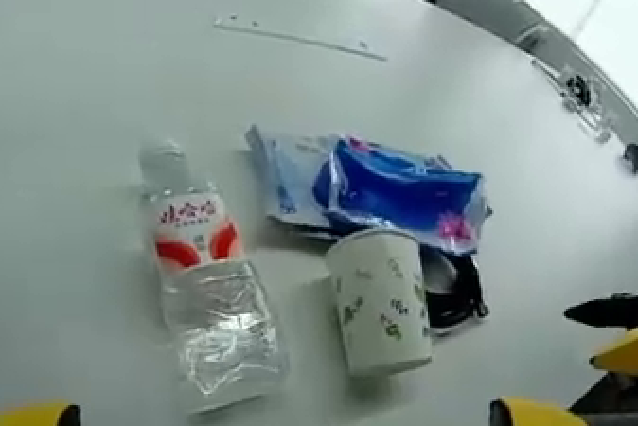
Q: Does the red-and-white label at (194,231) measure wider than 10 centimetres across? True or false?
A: false
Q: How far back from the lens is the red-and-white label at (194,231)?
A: approx. 8.2 inches
